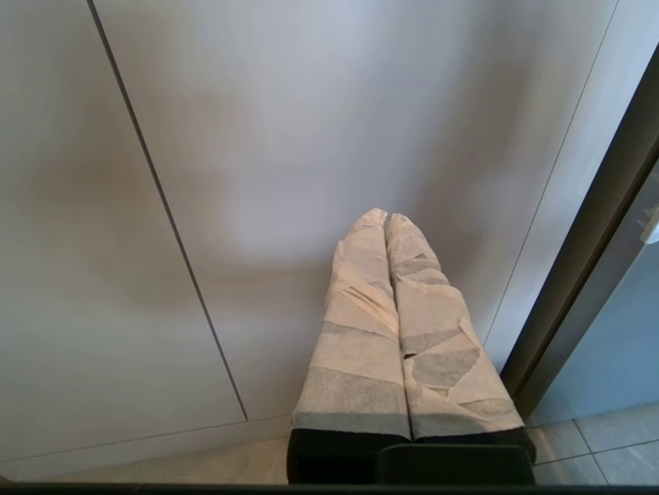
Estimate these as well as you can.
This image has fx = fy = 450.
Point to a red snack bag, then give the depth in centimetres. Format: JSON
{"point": null, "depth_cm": null}
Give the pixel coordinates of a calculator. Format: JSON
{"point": null}
